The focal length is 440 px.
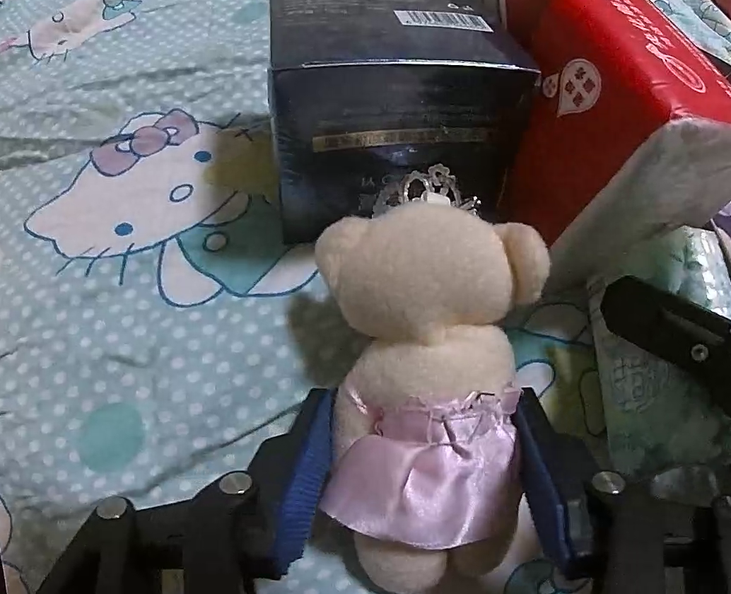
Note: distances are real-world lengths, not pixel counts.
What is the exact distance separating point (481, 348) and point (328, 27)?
0.093 meters

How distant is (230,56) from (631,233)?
18.6 centimetres

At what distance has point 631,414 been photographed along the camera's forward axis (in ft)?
0.368

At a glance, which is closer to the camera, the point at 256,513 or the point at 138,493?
the point at 256,513

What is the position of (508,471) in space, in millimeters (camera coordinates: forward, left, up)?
(92, -33, -41)

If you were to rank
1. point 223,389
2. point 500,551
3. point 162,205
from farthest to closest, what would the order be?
point 162,205
point 223,389
point 500,551

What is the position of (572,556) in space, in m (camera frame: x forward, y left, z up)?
(0.059, -0.034, -0.046)

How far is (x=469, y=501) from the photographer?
87 mm

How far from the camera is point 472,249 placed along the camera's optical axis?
0.318 feet

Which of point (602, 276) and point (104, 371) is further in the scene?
point (602, 276)

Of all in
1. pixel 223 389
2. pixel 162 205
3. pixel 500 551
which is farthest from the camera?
pixel 162 205

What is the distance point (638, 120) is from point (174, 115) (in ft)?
0.547

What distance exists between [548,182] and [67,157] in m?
0.179

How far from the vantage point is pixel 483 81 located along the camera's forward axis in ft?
0.340

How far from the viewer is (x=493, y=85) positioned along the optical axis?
0.343 ft

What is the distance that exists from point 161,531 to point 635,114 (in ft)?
0.455

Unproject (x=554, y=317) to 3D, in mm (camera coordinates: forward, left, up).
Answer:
(147, -68, -8)

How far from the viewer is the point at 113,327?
11.5cm

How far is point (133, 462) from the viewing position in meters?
0.102

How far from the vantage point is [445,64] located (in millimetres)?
98

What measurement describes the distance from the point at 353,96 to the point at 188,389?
90mm

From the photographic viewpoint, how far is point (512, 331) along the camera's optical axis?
14.1 cm
